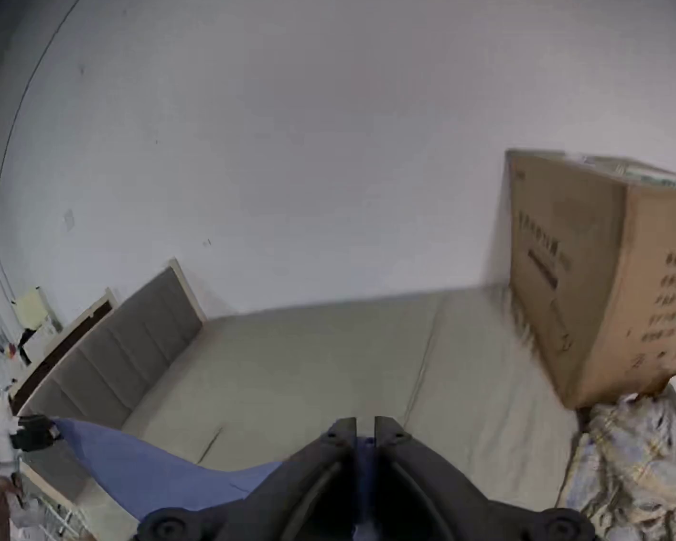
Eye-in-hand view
(1) Give the depth of pixel 503,262 relative to the camera. (Unit: cm) Digits only.
Solution: 91.2
(2) is pixel 227,290 more distant from the lens than pixel 560,367
True or false?
Solution: true
(3) What distance is pixel 532,168 from the camera at? (Unit: cm) Digits only.
Solution: 57.3
(4) What is the true 3D distance from pixel 560,367 to pixel 227,290? (Unit: cm) Digits only.
Solution: 136.8
(5) Next, the distance between pixel 193,240 and pixel 503,262. (Unit: cm) Digits only.
Solution: 137.0
(6) Between pixel 532,168 and pixel 378,171, what's the distance? (Unit: cm) Digits only.
Solution: 50.0
(7) how about pixel 222,270, is it farther than 90 cm from the camera
True or false?
Solution: true
(8) Quick one: depth of pixel 378,171? (Unit: cm) Digits only.
Solution: 90.2
